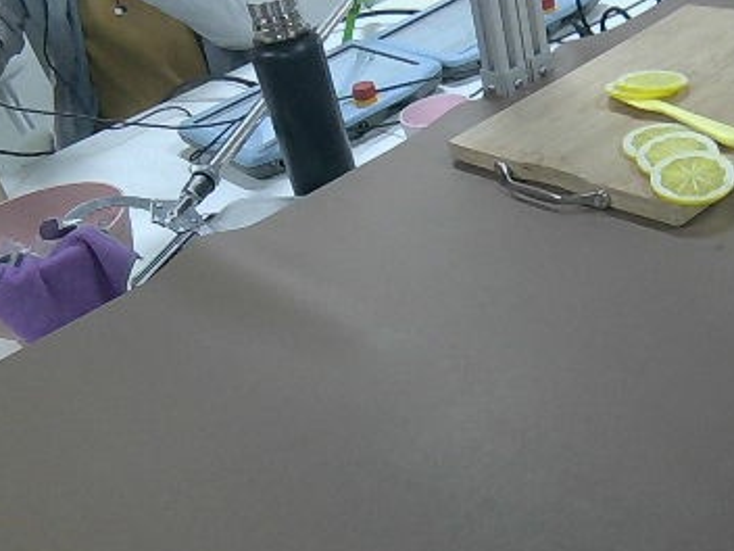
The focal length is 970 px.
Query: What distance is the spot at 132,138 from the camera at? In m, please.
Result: Estimated at 1.361 m.
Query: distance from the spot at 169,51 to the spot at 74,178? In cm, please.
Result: Somewhere around 43.2 cm.
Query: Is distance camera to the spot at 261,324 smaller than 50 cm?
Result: No.
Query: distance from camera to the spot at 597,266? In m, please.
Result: Maybe 0.639 m.
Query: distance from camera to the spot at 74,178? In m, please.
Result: I'd say 1.296 m.
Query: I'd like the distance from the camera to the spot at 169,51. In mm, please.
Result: Looks like 1648 mm.
